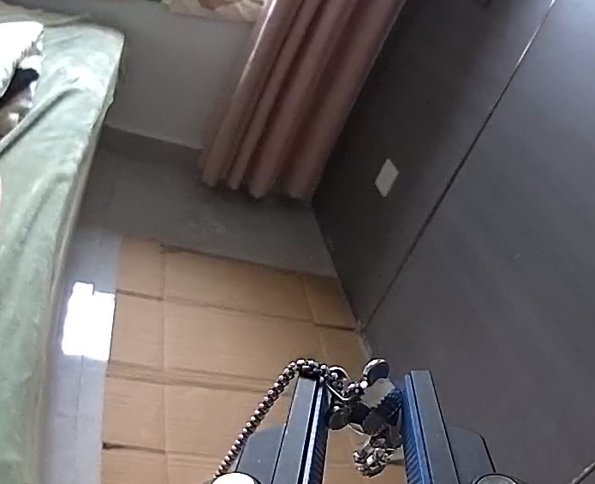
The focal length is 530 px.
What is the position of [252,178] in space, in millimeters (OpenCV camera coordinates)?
(-153, -214, 1784)

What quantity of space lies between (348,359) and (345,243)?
0.433m

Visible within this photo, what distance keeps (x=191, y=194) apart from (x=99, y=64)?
2.096ft

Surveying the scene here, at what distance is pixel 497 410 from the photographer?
36.89 inches

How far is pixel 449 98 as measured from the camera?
4.275ft

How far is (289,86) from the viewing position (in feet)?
5.294

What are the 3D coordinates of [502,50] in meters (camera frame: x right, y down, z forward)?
(0.478, -0.463, 1.133)

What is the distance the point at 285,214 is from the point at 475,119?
864 mm

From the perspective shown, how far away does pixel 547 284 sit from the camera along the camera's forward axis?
0.890 metres

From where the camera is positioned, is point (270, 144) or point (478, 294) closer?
point (478, 294)

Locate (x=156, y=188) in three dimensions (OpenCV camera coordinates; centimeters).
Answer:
(-47.0, -17.5, 170.4)

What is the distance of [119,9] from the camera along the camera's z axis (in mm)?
1488

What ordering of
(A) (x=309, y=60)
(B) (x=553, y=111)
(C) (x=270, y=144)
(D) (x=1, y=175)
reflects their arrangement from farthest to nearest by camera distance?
(C) (x=270, y=144) > (A) (x=309, y=60) > (B) (x=553, y=111) > (D) (x=1, y=175)

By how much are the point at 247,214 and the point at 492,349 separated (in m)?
1.026

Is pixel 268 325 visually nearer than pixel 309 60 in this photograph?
Yes

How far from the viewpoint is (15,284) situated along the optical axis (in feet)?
1.877

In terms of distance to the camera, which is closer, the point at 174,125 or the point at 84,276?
the point at 84,276

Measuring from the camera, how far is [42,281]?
613mm

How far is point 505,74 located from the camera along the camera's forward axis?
1.109 meters

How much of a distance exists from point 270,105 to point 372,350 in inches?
31.98

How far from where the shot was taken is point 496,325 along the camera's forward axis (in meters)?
0.994

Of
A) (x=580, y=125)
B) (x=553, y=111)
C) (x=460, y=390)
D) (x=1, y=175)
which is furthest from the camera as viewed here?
(x=460, y=390)

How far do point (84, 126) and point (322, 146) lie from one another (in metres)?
0.981
